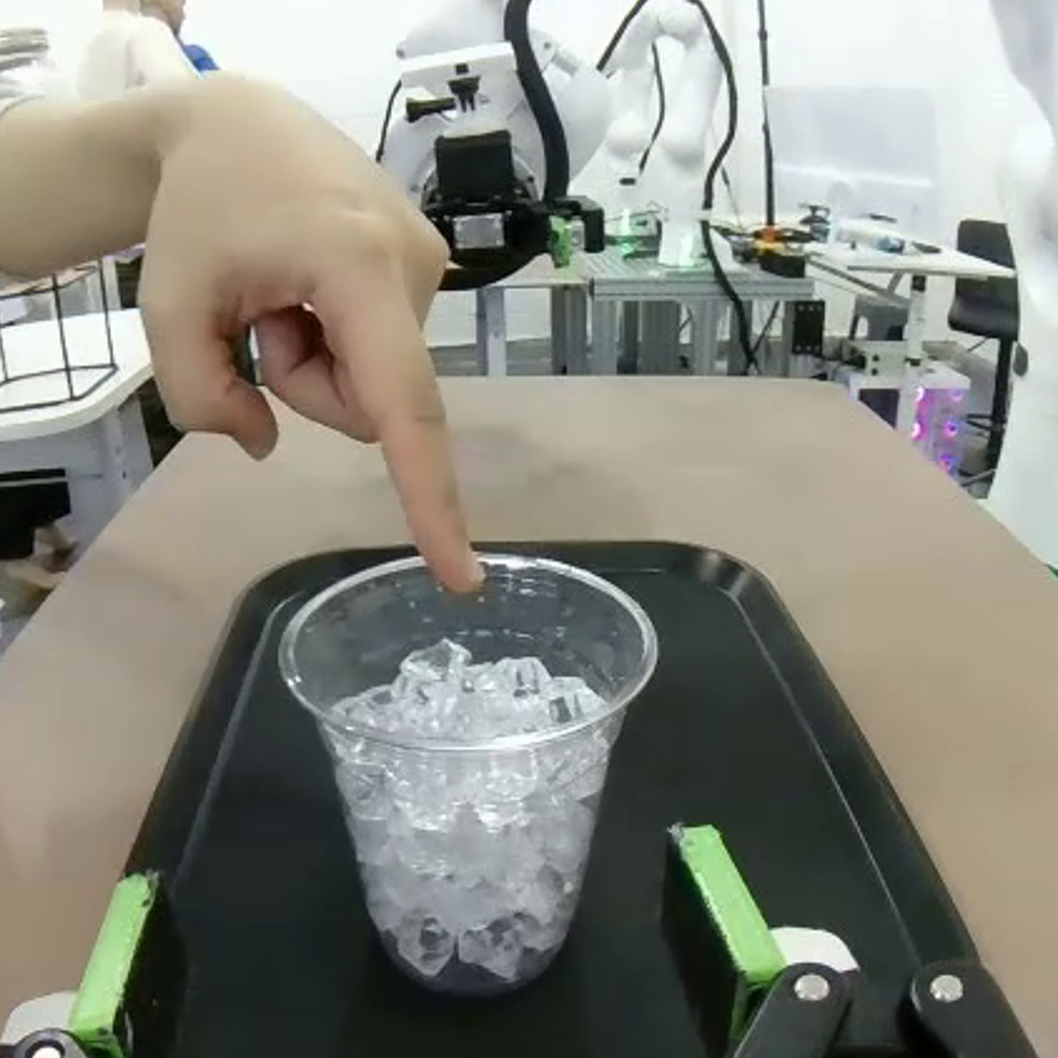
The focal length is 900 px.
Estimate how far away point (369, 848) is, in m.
0.228
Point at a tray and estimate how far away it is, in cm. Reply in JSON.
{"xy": [314, 1051], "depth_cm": 23.1}
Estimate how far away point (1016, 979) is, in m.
0.231
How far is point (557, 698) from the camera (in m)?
0.243
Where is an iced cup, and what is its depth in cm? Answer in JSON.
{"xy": [470, 710], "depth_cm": 23.9}
